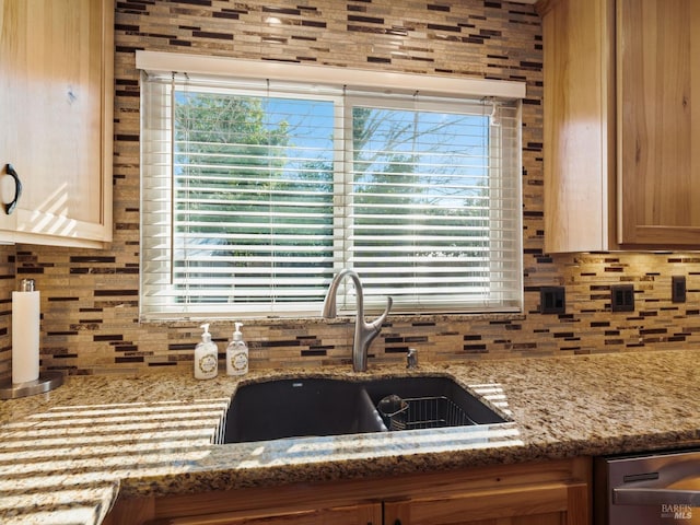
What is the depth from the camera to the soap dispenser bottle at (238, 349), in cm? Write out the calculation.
Opposite edges: (237, 322), (237, 376)
Real size parallel to the image plane ≈ 18.0 cm
Apparent size = 376 − 322 = 54 px
Focal length ≈ 390 px
Depth = focal length × real size ÷ apparent size = 390 × 18.0 ÷ 54 = 130.0 cm
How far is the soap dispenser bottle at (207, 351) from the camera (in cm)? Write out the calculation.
Opposite edges: (206, 323), (205, 380)
Real size parallel to the image plane ≈ 18.4 cm
Apparent size = √((206 − 205)² + (380 − 323)²) = 57 px
Depth = focal length × real size ÷ apparent size = 390 × 18.4 ÷ 57 = 125.9 cm
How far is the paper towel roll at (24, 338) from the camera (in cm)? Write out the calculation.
Opposite edges: (26, 291), (26, 383)
Real size parallel to the image plane ≈ 26.5 cm
Apparent size = 383 − 291 = 92 px
Depth = focal length × real size ÷ apparent size = 390 × 26.5 ÷ 92 = 112.3 cm
